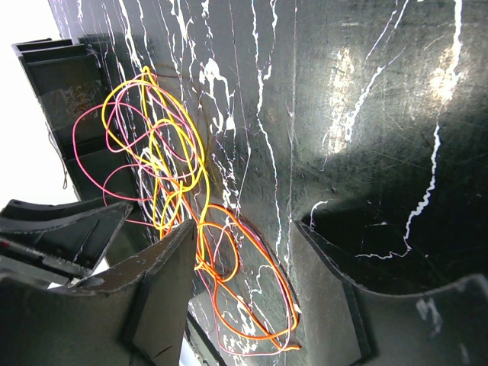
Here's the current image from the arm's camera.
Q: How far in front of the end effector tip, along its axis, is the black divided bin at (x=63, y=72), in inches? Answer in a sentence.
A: In the gripper's forward direction, the gap from the tips to the black divided bin at (x=63, y=72) measures 9.8 inches.
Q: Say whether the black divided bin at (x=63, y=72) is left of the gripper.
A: Yes.
